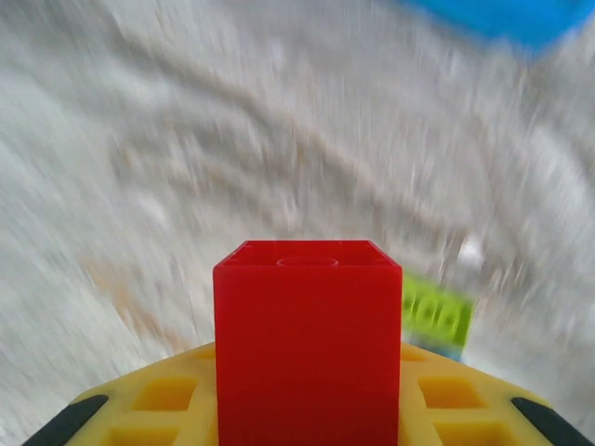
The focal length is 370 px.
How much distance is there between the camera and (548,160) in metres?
0.282

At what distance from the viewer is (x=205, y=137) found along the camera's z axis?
19.5cm

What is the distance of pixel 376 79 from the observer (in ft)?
0.778

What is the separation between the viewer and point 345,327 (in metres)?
0.059

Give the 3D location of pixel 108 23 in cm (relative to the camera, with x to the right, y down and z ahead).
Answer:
(-10.0, -10.3, 18.5)

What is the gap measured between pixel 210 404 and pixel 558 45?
38.2 cm

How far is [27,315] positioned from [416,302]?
19.5cm

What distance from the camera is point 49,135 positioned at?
0.170 meters

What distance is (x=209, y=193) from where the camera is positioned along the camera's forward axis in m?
0.192

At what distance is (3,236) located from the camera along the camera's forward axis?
159mm

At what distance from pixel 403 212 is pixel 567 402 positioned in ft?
0.608

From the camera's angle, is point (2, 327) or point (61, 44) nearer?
point (2, 327)

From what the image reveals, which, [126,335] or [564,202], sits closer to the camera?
[126,335]

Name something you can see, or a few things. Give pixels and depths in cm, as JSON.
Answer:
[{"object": "red lego", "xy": [307, 339], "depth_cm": 5.9}]

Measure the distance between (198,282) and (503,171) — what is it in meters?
0.226

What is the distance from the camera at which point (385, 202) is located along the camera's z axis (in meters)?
0.227

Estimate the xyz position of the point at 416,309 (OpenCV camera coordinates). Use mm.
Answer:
(67, 50, 212)
